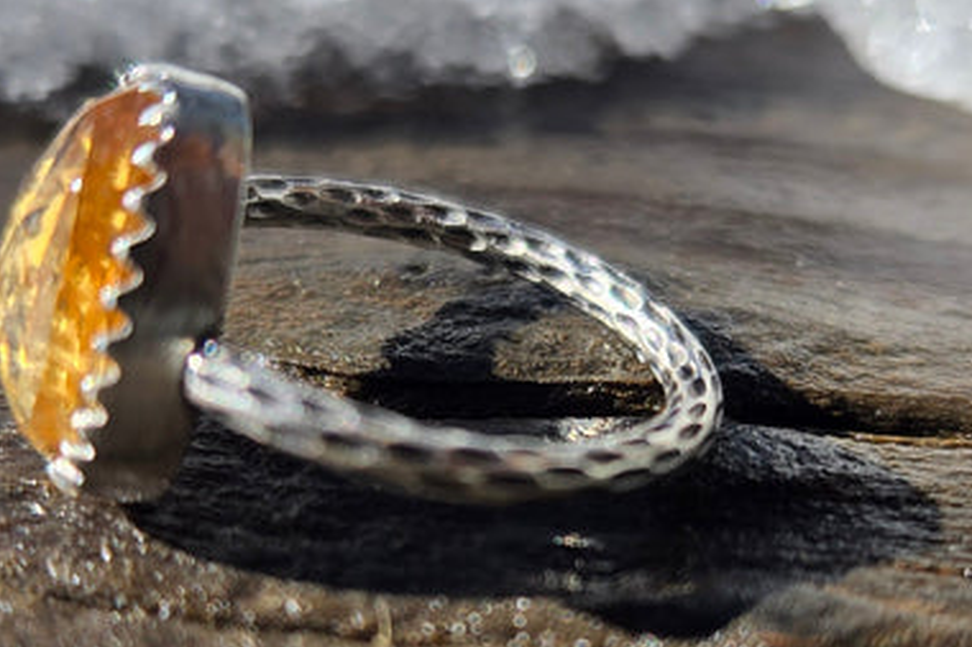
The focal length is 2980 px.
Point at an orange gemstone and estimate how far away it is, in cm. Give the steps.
Pixel: (65, 264)
Endpoints: (26, 436), (106, 93)
Size in pixels = √((106 - 26)² + (436 - 93)²) = 352 px
Actual size ≈ 1.3 cm
Depth = focal length · actual size / size in pixels = 2980 · 1.3 / 352 = 11.0 cm
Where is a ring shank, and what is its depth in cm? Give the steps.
Pixel: (459, 446)
Endpoints: (195, 346), (714, 407)
Size in pixels = √((714 - 195)² + (407 - 346)²) = 523 px
Actual size ≈ 1.8 cm
Depth = focal length · actual size / size in pixels = 2980 · 1.8 / 523 = 10.3 cm
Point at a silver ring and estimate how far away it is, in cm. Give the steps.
Pixel: (167, 303)
Endpoints: (3, 249), (717, 423)
Size in pixels = √((717 - 3)² + (423 - 249)²) = 735 px
Actual size ≈ 2.6 cm
Depth = focal length · actual size / size in pixels = 2980 · 2.6 / 735 = 10.5 cm
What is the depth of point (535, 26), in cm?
14.0
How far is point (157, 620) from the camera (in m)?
0.10
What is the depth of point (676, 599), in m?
0.10
